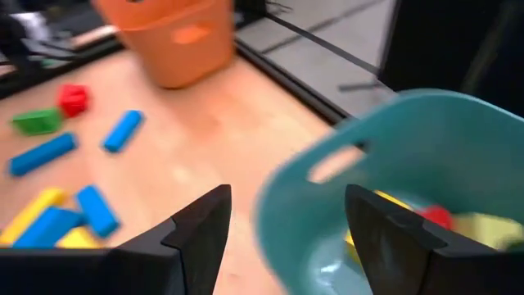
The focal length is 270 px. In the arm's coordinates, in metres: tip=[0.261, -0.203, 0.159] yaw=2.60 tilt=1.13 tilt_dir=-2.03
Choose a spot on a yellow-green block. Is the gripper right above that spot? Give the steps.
Yellow-green block: at (495, 230)
Spot straight below the gripper: below the image
Offset right in the image ≈ 0.140 m
Offset up in the image ≈ 0.027 m
Image right, in the arm's axes = (cos(yaw), sin(yaw)) = (cos(2.60), sin(2.60)) = (-0.857, 0.516)
Image up, in the arm's axes = (-sin(yaw), cos(yaw)) = (-0.516, -0.857)
Move = offset right × image right + offset up × image up = 0.140 × (-0.857, 0.516) + 0.027 × (-0.516, -0.857) = (-0.134, 0.049) m
Goal = tip + move = (0.261, -0.203) + (-0.134, 0.049) = (0.127, -0.154) m
Length of the move = √((-0.134)² + 0.049²) = 0.143 m
Lined up (within 0.02 m)? 0.143 ≥ 0.02, so no
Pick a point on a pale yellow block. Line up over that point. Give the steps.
Pale yellow block: at (53, 196)
Spot straight below the gripper: below the image
Offset right in the image ≈ -0.301 m
Offset up in the image ≈ 0.119 m
Image right, in the arm's axes = (cos(yaw), sin(yaw)) = (cos(2.60), sin(2.60)) = (-0.857, 0.516)
Image up, in the arm's axes = (-sin(yaw), cos(yaw)) = (-0.516, -0.857)
Move = offset right × image right + offset up × image up = -0.301 × (-0.857, 0.516) + 0.119 × (-0.516, -0.857) = (0.197, -0.257) m
Goal = tip + move = (0.261, -0.203) + (0.197, -0.257) = (0.458, -0.460) m
Length of the move = √(0.197² + (-0.257)²) = 0.324 m
Lined up before the move (within 0.02 m)? 0.324 ≥ 0.02, so no
